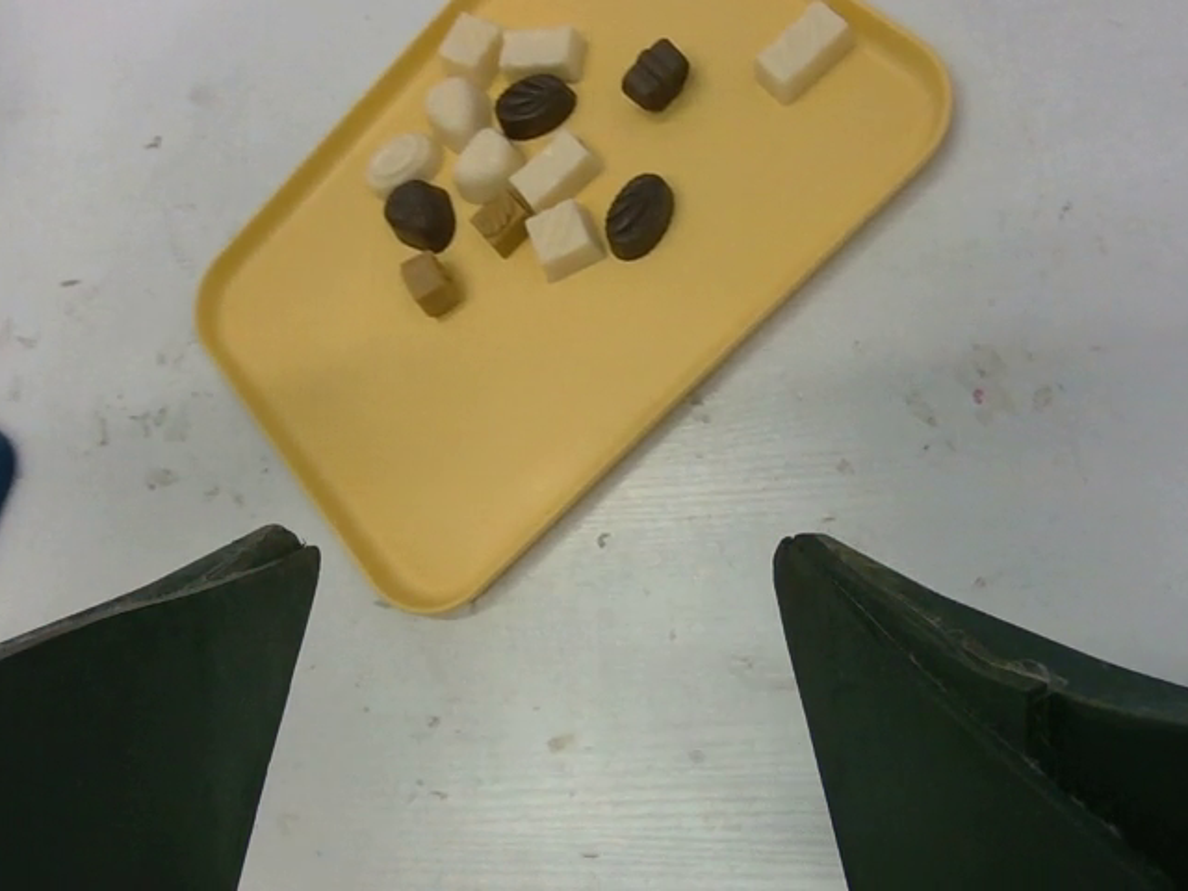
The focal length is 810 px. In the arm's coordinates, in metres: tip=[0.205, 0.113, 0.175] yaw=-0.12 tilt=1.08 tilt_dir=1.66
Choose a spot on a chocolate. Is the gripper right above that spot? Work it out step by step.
Chocolate: at (537, 103)
Spot straight below the gripper: (705, 566)
Error right in the picture ≈ -0.065 m
Error up in the picture ≈ 0.201 m
Picture right, in the arm's axes = (cos(yaw), sin(yaw)) = (cos(-0.12), sin(-0.12)) = (0.993, -0.120)
Picture up, in the arm's axes = (-sin(yaw), cos(yaw)) = (0.120, 0.993)
Move = error right × picture right + error up × picture up = -0.065 × (0.993, -0.120) + 0.201 × (0.120, 0.993) = (-0.040, 0.207) m
Goal = tip + move = (0.205, 0.113) + (-0.040, 0.207) = (0.165, 0.320) m
Length of the move = √((-0.040)² + 0.207²) = 0.211 m
Lined up (within 0.02 m)? 0.211 ≥ 0.02, so no
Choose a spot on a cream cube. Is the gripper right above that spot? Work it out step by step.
Cream cube: at (565, 240)
Spot straight below the gripper: (705, 566)
Error right in the picture ≈ -0.052 m
Error up in the picture ≈ 0.134 m
Picture right, in the arm's axes = (cos(yaw), sin(yaw)) = (cos(-0.12), sin(-0.12)) = (0.993, -0.120)
Picture up, in the arm's axes = (-sin(yaw), cos(yaw)) = (0.120, 0.993)
Move = error right × picture right + error up × picture up = -0.052 × (0.993, -0.120) + 0.134 × (0.120, 0.993) = (-0.036, 0.139) m
Goal = tip + move = (0.205, 0.113) + (-0.036, 0.139) = (0.169, 0.252) m
Length of the move = √((-0.036)² + 0.139²) = 0.144 m
Lined up (within 0.02 m)? 0.144 ≥ 0.02, so no
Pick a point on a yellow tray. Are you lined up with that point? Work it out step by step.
Yellow tray: at (455, 422)
Spot straight below the gripper: (705, 566)
Error right in the picture ≈ -0.107 m
Error up in the picture ≈ 0.064 m
Picture right, in the arm's axes = (cos(yaw), sin(yaw)) = (cos(-0.12), sin(-0.12)) = (0.993, -0.120)
Picture up, in the arm's axes = (-sin(yaw), cos(yaw)) = (0.120, 0.993)
Move = error right × picture right + error up × picture up = -0.107 × (0.993, -0.120) + 0.064 × (0.120, 0.993) = (-0.099, 0.076) m
Goal = tip + move = (0.205, 0.113) + (-0.099, 0.076) = (0.106, 0.189) m
Length of the move = √((-0.099)² + 0.076²) = 0.125 m
Lined up (within 0.02 m)? 0.125 ≥ 0.02, so no
